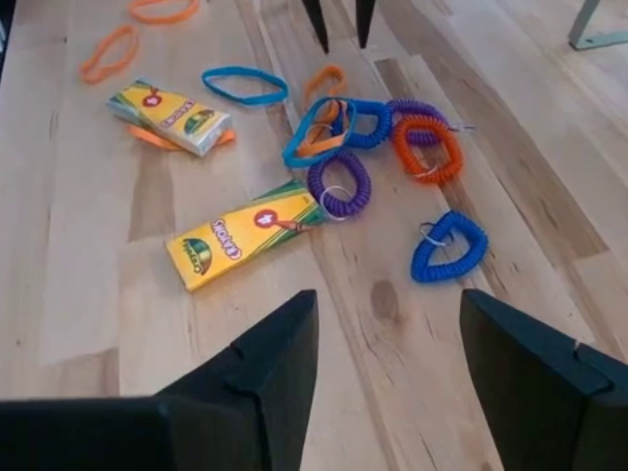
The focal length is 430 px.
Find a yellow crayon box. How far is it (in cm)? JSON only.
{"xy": [228, 242], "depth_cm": 26.8}
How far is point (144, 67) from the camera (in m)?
0.38
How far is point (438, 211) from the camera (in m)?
0.30
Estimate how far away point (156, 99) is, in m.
0.33
